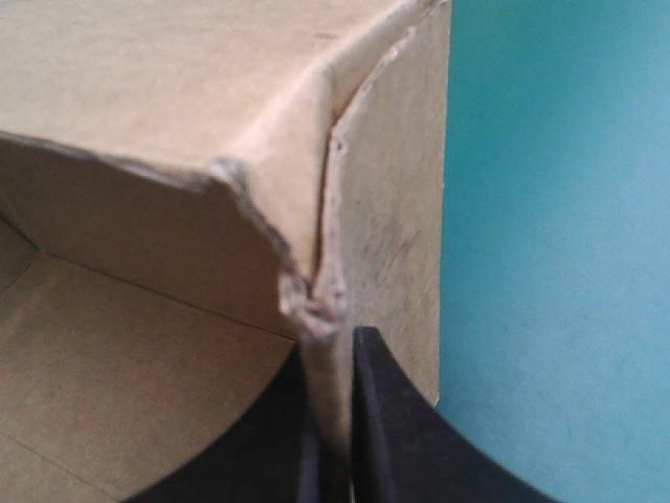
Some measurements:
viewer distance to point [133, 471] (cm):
20.1
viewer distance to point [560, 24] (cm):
37.8
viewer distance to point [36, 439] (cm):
21.3
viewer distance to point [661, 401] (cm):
24.0
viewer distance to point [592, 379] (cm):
25.2
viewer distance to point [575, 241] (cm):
29.0
